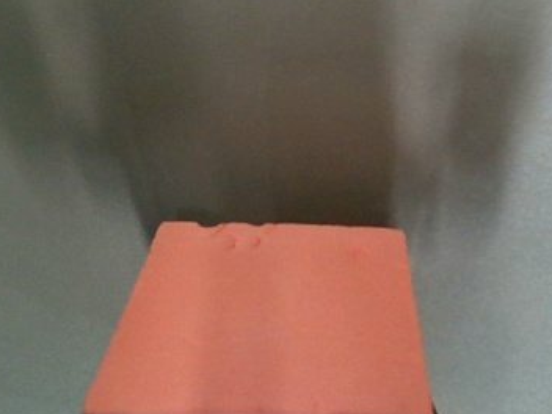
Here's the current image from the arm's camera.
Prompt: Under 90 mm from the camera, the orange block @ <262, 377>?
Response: no

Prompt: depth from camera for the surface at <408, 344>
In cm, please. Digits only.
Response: 11.7

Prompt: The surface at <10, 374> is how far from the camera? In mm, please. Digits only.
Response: 248

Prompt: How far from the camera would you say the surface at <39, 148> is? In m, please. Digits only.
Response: 0.183

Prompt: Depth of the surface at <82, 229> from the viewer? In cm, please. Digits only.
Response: 19.6

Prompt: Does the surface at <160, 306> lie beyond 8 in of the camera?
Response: no

